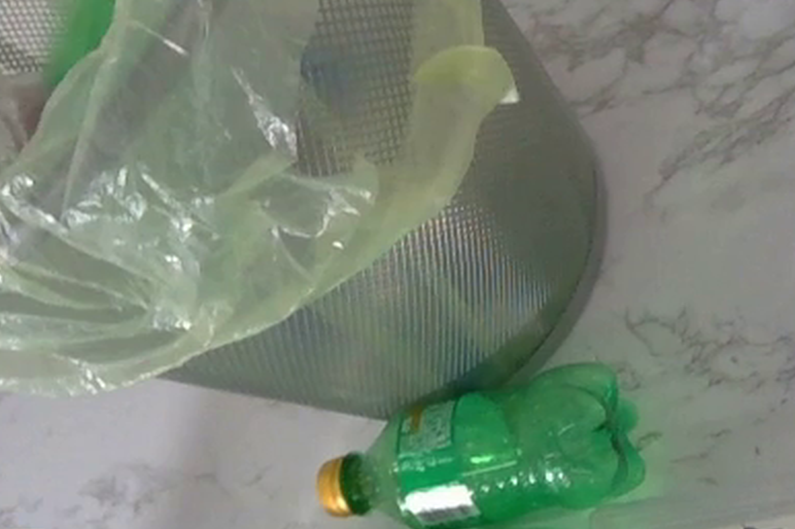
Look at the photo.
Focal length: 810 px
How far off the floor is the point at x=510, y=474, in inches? 2.1
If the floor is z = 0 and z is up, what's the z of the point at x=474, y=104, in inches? 7.0
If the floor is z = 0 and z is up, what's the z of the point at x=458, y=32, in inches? 7.6
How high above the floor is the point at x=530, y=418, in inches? 2.2
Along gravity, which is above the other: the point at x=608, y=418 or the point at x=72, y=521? point at x=608, y=418
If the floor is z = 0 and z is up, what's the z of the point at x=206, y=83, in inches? 11.0
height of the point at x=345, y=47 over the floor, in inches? 9.5
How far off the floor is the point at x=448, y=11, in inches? 7.8
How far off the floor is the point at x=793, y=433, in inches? 0.0
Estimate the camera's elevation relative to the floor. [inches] 14.7
